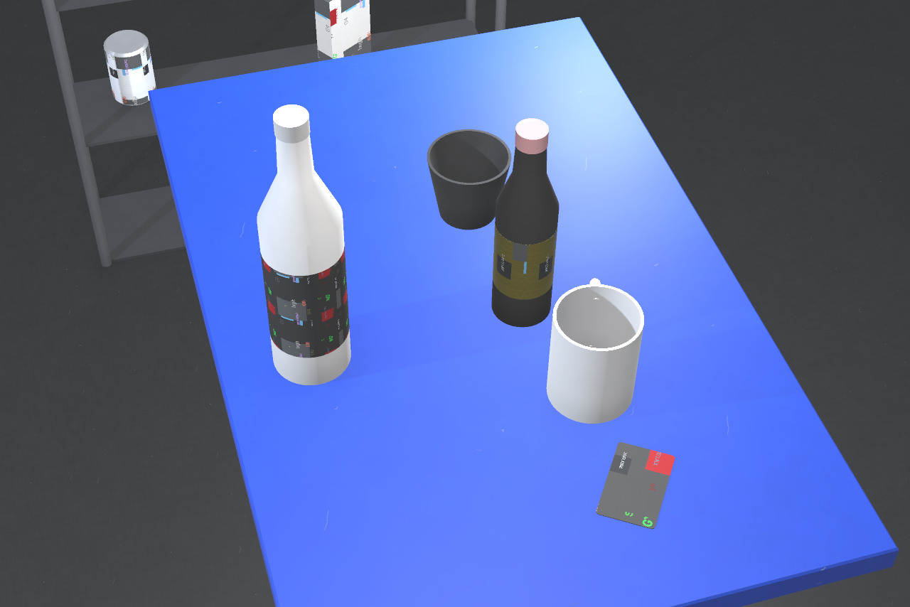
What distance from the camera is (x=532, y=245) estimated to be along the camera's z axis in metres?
1.401

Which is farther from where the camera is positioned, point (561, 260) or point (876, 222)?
point (876, 222)

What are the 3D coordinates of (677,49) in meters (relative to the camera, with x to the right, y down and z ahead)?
(0.467, -0.534, 3.125)

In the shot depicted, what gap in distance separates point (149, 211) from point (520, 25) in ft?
3.026

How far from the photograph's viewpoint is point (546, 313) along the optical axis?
148.8 cm

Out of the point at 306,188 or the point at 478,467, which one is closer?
the point at 306,188

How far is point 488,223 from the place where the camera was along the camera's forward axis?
1585 millimetres

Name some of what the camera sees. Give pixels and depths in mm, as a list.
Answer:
- card [635, 485]: 1349 mm
- mug [593, 371]: 1345 mm

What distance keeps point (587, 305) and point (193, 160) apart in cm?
51.1

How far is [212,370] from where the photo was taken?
8.199 ft

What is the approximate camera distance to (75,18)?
10.422ft

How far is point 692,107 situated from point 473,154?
1.495 metres

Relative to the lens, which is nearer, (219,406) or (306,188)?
(306,188)

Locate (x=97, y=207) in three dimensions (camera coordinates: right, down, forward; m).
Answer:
(-0.617, -0.165, 2.564)

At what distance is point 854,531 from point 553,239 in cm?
38.2

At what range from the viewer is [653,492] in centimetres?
134.4

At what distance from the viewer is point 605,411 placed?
1.388 metres

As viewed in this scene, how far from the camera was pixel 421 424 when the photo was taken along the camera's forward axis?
4.581ft
